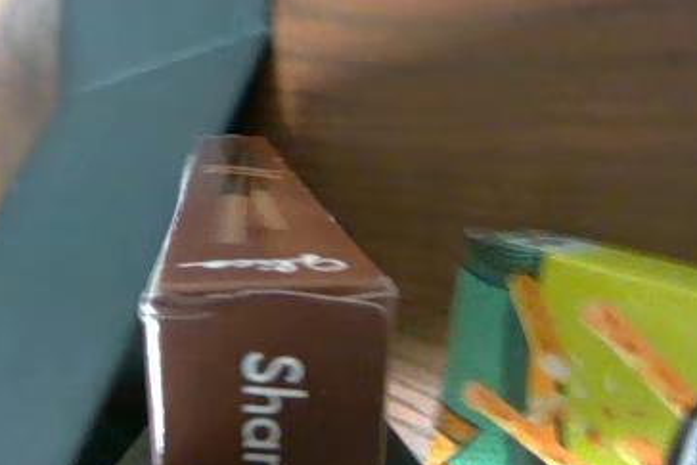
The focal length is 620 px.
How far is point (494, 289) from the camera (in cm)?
11.8
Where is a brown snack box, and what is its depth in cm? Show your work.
Location: (270, 299)
Edge pixels: (146, 351), (385, 351)
Span in pixels = 385 − 146 = 239 px
Real span ≈ 2.3 cm
Distance = focal length × real span ÷ span in pixels = 620 × 2.3 ÷ 239 = 6.0 cm
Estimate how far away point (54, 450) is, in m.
0.186
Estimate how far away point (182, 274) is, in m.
0.062
